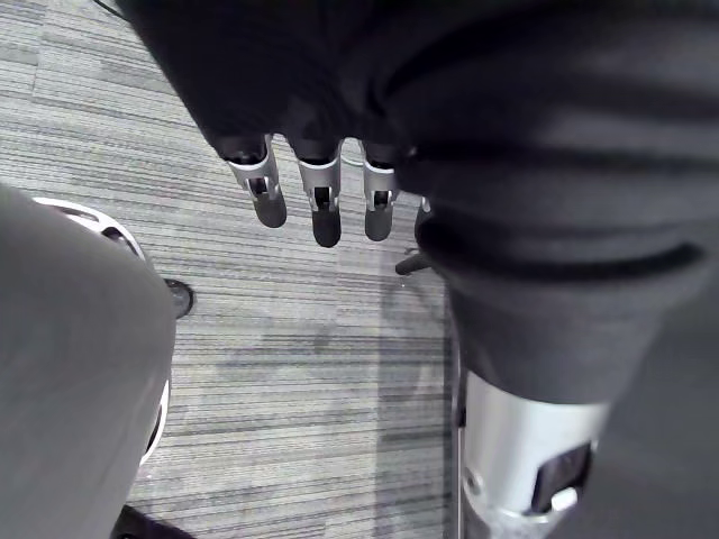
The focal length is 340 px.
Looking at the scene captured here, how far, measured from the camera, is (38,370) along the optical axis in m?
0.113

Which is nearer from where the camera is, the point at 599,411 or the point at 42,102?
the point at 599,411

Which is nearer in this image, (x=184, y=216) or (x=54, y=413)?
(x=54, y=413)

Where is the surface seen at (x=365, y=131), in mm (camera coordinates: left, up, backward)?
(0, 33, -75)

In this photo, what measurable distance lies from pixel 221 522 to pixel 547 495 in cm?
67.1

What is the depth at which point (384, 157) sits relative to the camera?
132mm

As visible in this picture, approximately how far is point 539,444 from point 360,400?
2.053 feet

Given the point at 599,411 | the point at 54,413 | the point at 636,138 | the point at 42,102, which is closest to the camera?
the point at 636,138

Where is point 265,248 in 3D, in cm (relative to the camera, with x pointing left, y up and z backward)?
(18.7, 6.1, -62.6)

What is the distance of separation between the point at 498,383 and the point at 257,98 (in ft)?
0.285

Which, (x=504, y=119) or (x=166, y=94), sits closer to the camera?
(x=504, y=119)

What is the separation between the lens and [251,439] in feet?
1.990

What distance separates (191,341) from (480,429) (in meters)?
0.586

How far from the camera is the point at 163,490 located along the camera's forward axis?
558 mm

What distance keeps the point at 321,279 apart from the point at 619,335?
61.1 centimetres

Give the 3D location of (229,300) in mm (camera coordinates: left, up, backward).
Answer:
(242, -32, -601)

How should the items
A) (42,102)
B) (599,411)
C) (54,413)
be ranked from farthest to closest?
(42,102) → (54,413) → (599,411)

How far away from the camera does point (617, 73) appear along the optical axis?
0.132ft

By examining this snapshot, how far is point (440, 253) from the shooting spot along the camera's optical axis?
0.071 meters

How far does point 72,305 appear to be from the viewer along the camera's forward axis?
12.5 centimetres

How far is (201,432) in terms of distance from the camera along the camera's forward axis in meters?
0.580

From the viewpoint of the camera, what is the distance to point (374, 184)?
15.6 cm

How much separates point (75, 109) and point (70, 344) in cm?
63.3
